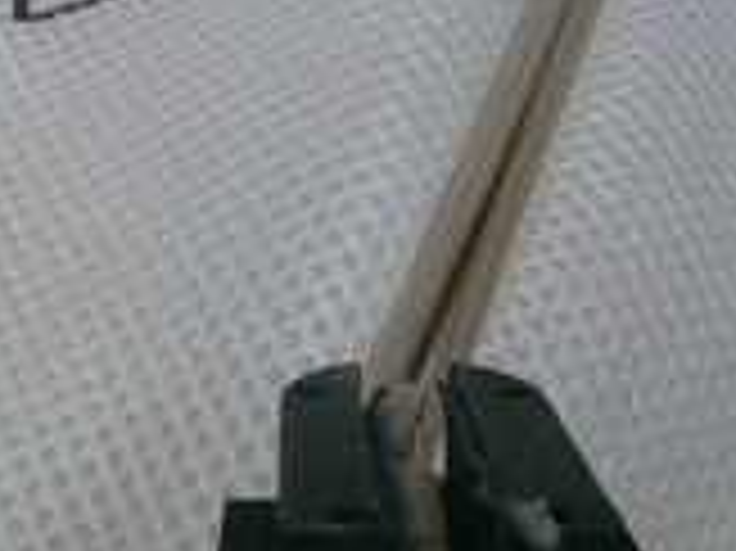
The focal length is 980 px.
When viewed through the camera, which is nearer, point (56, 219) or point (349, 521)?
point (349, 521)

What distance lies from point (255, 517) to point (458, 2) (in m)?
0.134

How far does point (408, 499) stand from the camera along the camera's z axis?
0.099m

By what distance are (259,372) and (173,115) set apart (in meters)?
0.052

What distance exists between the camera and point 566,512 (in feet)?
0.257

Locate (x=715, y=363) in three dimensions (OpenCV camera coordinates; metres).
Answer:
(0.057, 0.015, 0.163)

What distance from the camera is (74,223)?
159 millimetres

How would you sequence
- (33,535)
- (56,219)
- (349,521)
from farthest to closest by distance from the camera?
(56,219) → (33,535) → (349,521)

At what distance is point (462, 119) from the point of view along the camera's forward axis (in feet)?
0.588

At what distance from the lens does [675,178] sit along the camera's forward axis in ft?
0.580

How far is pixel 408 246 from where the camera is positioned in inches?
6.45

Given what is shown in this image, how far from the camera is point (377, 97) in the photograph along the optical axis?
181mm

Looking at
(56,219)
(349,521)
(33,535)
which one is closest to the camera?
(349,521)

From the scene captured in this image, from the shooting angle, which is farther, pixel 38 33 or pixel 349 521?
pixel 38 33

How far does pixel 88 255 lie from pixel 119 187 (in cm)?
1.4

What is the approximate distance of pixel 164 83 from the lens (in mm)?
177

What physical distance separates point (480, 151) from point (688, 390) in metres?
0.054

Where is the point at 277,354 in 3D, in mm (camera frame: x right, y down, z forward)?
(-14, 12, 151)

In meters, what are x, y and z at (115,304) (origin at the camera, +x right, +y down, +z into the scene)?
(-0.040, 0.005, 0.152)

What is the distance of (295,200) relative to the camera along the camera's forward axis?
167 mm

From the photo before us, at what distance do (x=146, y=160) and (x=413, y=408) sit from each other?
0.068 metres

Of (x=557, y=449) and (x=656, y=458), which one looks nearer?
(x=557, y=449)

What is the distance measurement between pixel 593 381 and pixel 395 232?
4.0cm
